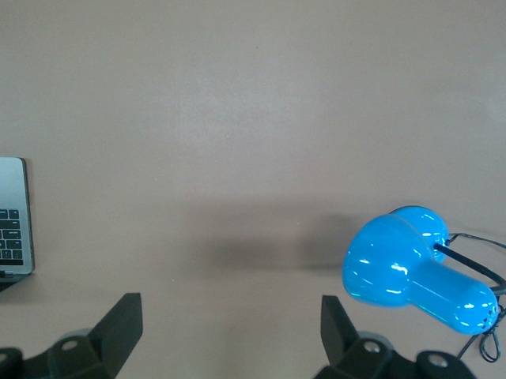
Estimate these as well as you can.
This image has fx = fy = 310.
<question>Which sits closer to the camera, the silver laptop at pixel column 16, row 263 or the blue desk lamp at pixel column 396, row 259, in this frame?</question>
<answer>The blue desk lamp</answer>
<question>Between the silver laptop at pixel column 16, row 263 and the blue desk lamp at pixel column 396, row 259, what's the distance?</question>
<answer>25 inches</answer>
